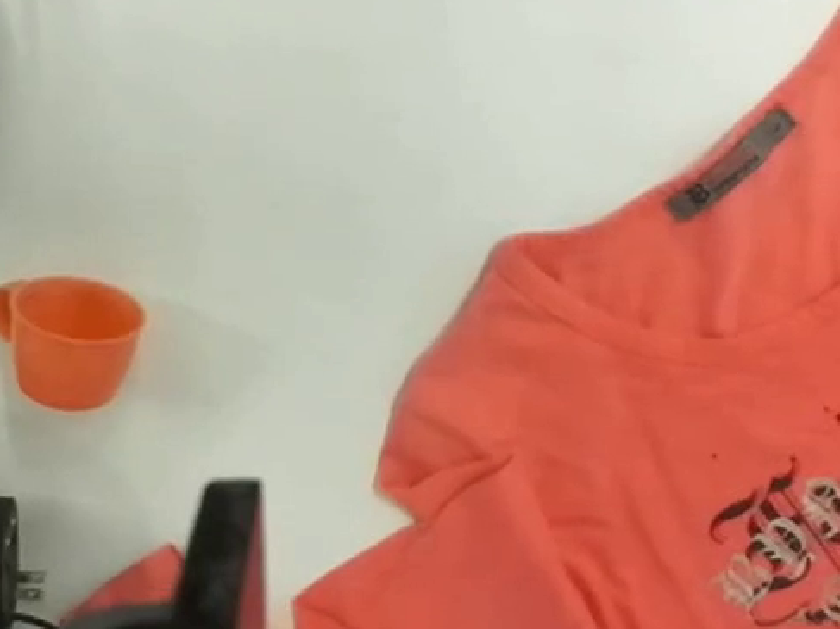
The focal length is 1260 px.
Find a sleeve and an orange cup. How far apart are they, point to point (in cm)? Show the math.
Sleeve: pixel (437, 614), depth ≈ 61.5 cm
Orange cup: pixel (69, 340), depth ≈ 52.4 cm
Gap in the image plane ≈ 20.6 cm
Depth gap = 61.5 - 52.4 = 9.1 cm
Distance = √(gap in the image plane² + depth gap²) = √(20.6² + 9.1²) = 22.5 cm
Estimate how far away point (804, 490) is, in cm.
59.7
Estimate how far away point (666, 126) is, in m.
0.553
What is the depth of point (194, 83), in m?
0.548
